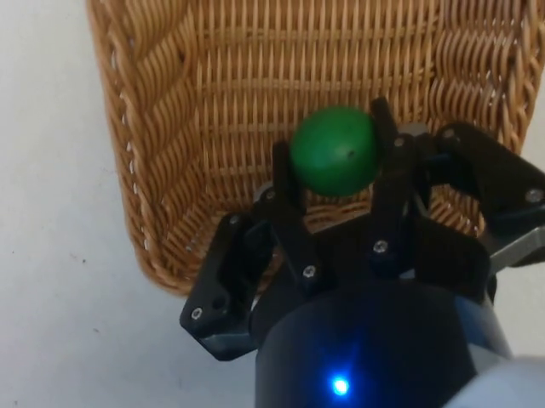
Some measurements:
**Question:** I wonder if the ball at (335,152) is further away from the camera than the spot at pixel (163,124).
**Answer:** No

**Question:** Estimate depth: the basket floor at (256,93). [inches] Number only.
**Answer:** 10.9

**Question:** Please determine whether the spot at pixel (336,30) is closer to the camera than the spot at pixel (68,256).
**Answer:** Yes

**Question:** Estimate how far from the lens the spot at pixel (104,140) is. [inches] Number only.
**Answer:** 11.8

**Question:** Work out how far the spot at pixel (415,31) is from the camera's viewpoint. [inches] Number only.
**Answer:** 10.4

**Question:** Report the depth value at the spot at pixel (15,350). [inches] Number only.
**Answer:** 15.5

